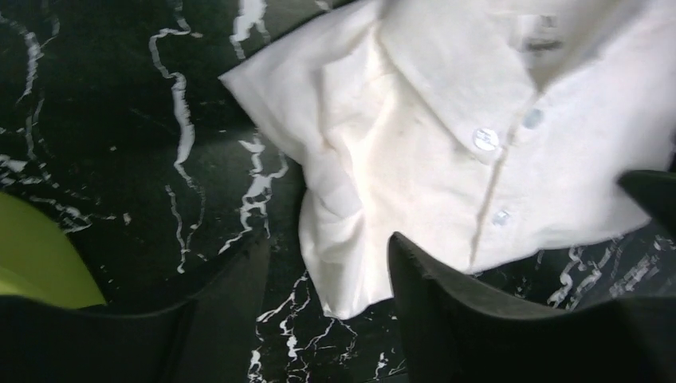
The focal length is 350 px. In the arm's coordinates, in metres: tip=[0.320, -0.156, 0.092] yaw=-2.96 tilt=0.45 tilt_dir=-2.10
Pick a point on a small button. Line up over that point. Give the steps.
Small button: pixel (486, 141)
Where the gripper would land: (291, 163)
Offset right in the picture ≈ 0.102 m
Offset up in the picture ≈ 0.020 m
Picture right, in the arm's axes = (cos(yaw), sin(yaw)) = (cos(-2.96), sin(-2.96)) = (-0.984, -0.181)
Picture up, in the arm's axes = (-sin(yaw), cos(yaw)) = (0.181, -0.984)
Move = offset right × picture right + offset up × picture up = 0.102 × (-0.984, -0.181) + 0.020 × (0.181, -0.984) = (-0.097, -0.038) m
Target = tip + move = (0.320, -0.156) + (-0.097, -0.038) = (0.223, -0.194) m
Distance to move = √((-0.097)² + (-0.038)²) = 0.104 m
Lined up before moving (within 0.02 m)? 0.104 ≥ 0.02, so no
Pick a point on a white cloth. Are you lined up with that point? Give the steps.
White cloth: pixel (463, 140)
Where the gripper would land: (291, 163)
Offset right in the picture ≈ 0.087 m
Offset up in the picture ≈ 0.022 m
Picture right, in the arm's axes = (cos(yaw), sin(yaw)) = (cos(-2.96), sin(-2.96)) = (-0.984, -0.181)
Picture up, in the arm's axes = (-sin(yaw), cos(yaw)) = (0.181, -0.984)
Move = offset right × picture right + offset up × picture up = 0.087 × (-0.984, -0.181) + 0.022 × (0.181, -0.984) = (-0.082, -0.037) m
Target = tip + move = (0.320, -0.156) + (-0.082, -0.037) = (0.238, -0.193) m
Distance to move = √((-0.082)² + (-0.037)²) = 0.090 m
Lined up (within 0.02 m)? 0.090 ≥ 0.02, so no
